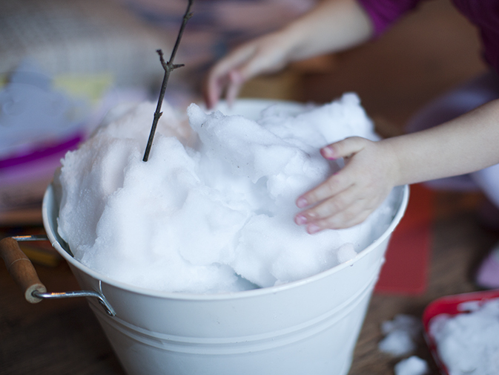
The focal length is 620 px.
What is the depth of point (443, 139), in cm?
64.3
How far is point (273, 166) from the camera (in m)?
0.609
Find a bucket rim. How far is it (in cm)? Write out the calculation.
Location: (207, 297)
Edges: (68, 261), (391, 232)
Size in pixels = sqrt((391 - 68)^2 + (261 - 232)^2) = 324 px
Actual size: about 31.0 cm
Depth = focal length * actual size / size in pixels = 620 * 31.0 / 324 = 59.3 cm
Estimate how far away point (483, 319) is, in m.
0.833
